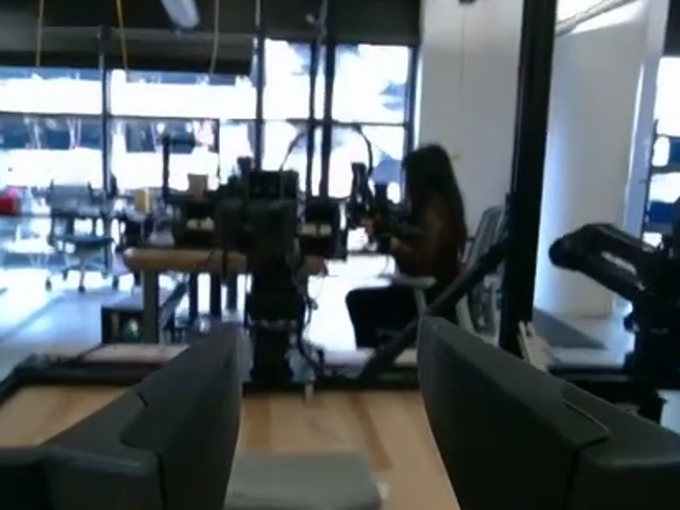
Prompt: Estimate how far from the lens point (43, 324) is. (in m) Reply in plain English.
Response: That's 3.93 m.

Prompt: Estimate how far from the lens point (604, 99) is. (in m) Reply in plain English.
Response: That's 4.65 m.

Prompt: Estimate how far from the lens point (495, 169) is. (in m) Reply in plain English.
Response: That's 4.91 m.

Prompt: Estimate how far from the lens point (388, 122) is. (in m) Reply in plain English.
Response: That's 5.01 m.

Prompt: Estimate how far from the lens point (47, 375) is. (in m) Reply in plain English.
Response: That's 0.75 m.

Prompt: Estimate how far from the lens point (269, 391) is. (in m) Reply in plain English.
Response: That's 0.78 m.

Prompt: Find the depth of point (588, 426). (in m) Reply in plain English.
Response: About 0.07 m.

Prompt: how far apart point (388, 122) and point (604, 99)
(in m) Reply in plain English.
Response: Best guess: 1.77 m.

